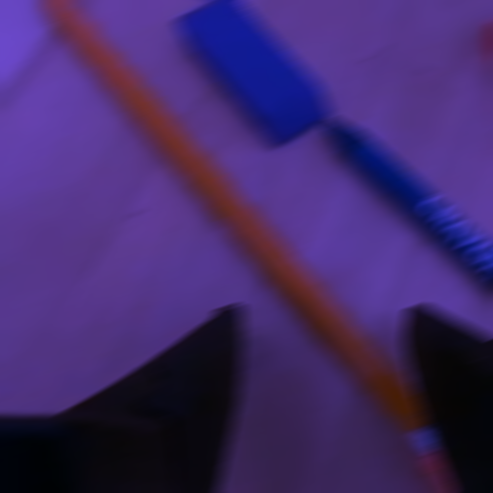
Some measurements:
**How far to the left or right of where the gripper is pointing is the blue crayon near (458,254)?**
With respect to the gripper tips, the lateral displacement of the blue crayon near (458,254) is 3.8 cm to the right.

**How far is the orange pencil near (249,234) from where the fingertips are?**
From the end effector fingertips to the orange pencil near (249,234) it is 3.1 cm.

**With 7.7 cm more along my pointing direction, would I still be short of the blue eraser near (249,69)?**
no

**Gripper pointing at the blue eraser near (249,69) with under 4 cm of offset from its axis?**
no

